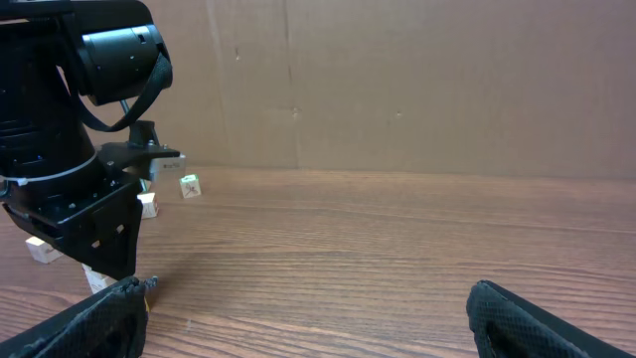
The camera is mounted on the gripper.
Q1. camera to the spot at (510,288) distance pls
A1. The depth is 33.9 cm.

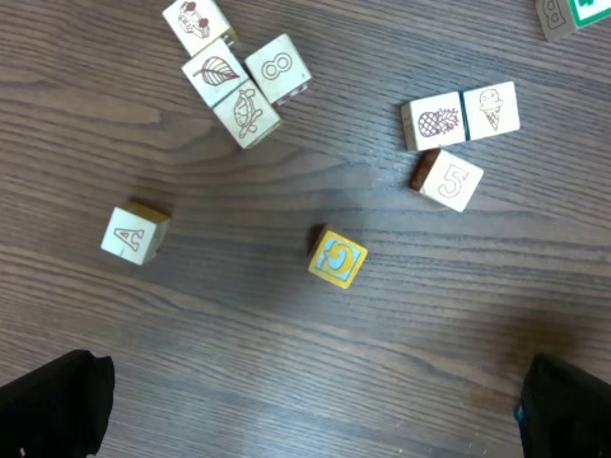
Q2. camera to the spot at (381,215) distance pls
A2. The depth is 29.1 cm.

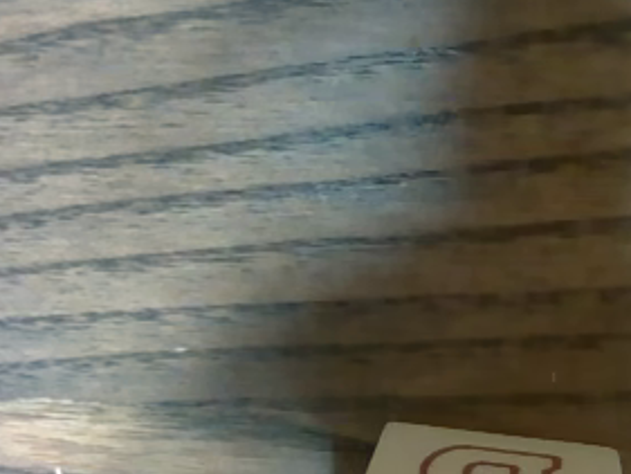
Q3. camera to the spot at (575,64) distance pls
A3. The depth is 7.7 cm.

